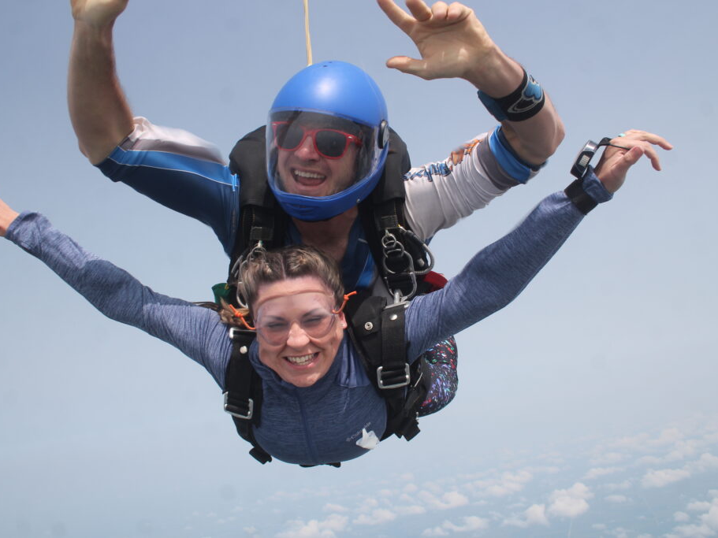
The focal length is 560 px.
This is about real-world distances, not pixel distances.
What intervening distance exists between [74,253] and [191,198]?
0.58 metres

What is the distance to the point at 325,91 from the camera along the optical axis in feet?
8.35

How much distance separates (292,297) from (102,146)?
42.6 inches

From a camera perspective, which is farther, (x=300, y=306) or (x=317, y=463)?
(x=317, y=463)

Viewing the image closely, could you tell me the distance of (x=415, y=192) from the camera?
9.60 ft

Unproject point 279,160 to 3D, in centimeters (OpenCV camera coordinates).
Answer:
(-37, -50, 256)

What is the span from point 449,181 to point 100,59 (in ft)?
5.61

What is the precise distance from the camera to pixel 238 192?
106 inches

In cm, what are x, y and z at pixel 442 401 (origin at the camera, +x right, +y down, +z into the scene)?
(47, 74, 313)

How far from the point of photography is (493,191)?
286 cm

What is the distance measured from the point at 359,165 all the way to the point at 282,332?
34.3 inches

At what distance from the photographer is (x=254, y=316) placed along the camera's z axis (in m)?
2.35

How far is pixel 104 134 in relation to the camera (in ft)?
7.93

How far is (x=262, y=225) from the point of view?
8.43 feet

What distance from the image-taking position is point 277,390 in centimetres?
238

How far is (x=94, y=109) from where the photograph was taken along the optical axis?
2.34 meters

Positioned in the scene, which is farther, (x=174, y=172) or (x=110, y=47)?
(x=174, y=172)

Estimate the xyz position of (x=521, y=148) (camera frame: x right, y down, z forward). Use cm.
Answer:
(75, -56, 258)

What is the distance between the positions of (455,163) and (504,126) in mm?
468

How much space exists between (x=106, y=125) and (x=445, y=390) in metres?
2.18
